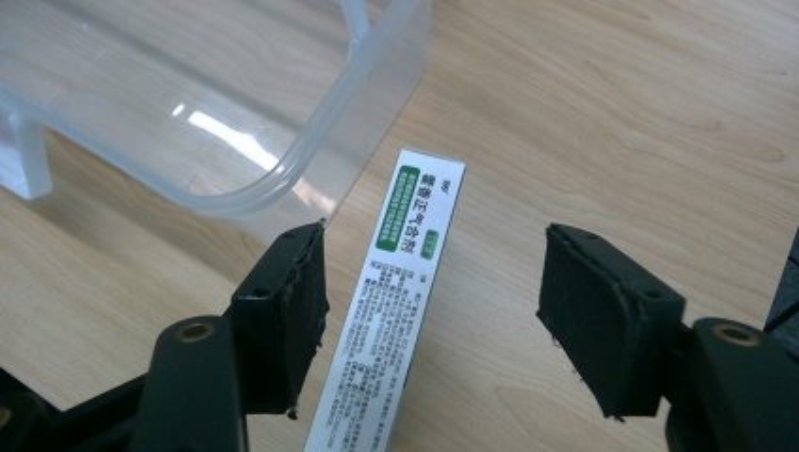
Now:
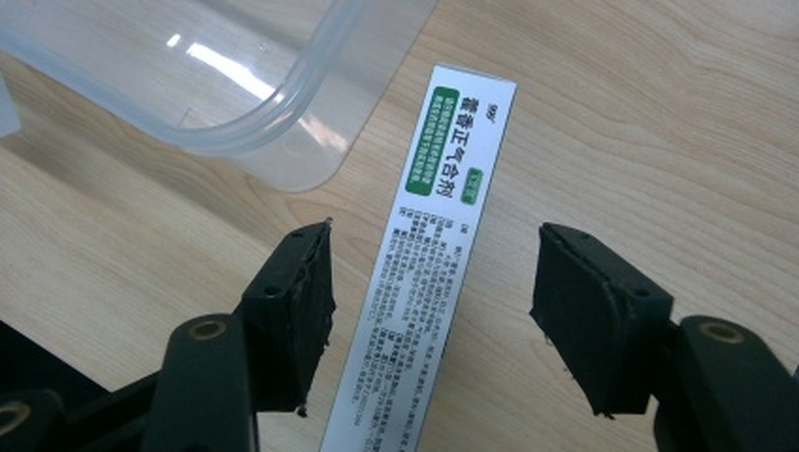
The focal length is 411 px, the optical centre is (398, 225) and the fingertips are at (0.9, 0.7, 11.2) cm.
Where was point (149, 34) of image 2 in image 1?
[166, 113]
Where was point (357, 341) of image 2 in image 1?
[332, 374]
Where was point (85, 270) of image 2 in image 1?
[87, 318]
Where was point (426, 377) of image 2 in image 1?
[390, 405]
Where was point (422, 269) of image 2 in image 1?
[388, 312]
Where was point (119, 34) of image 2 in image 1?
[140, 112]
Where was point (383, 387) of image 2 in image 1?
[353, 412]
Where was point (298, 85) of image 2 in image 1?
[295, 159]
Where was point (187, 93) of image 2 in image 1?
[194, 162]
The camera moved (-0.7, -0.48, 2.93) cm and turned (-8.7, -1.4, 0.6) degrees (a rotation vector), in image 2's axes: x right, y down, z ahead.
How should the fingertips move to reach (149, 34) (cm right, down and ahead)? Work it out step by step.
Match in image 1: (166, 113)
Lens distortion: small
Without the rotation = (166, 113) rotated by (8.7, 1.4, -0.6) degrees = (165, 47)
Disparity in x = 165 − 149 = 16 px
Pixels from centre = 165 − 398 = -233 px
Depth = (focal length × move right − pixels from centre × move ahead) / disparity = (411 × (-0.7) − (-233) × 2.93) / 16 = (-287.7 − (-682.69)) / 16 = 394.99 / 16 = 24.7 cm
Right of the camera ≈ -15.1 cm
Down from the camera ≈ -11.6 cm
From the fingertips = (right, down, depth) − fingertips = (-15.1, -11.6, 24.7) − (0.9, 0.7, 11.2) = (-16.0, -12.3, 13.5) cm
If I closed now, would that point be between the fingertips? no
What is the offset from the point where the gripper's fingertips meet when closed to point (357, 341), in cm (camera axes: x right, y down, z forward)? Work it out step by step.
Match in image 1: (332, 374)
Lens distortion: small
Without the rotation = (332, 374) rotated by (8.7, 1.4, -0.6) degrees = (346, 307)
Disparity in y = 307 − 341 = -34 px
Pixels from centre = 307 − 225 = 82 px
Depth = (focal length × move down − pixels from centre × move ahead) / disparity = (411 × (-0.48) − 82 × 2.93) / (-34) = (-197.28 − 240.26) / (-34) = -437.54 / (-34) = 12.9 cm
Right of the camera = (x − centre x) × depth / focal length = (357 − 398) × 12.9 / 411 = -1.3 cm
Down from the camera = (y − centre y) × depth / focal length = (341 − 225) × 12.9 / 411 = 3.6 cm
From the fingertips = (right, down, depth) − fingertips = (-1.3, 3.6, 12.9) − (0.9, 0.7, 11.2) = (-2.2, 2.9, 1.7) cm
If I closed now, would that point be between the fingertips? no
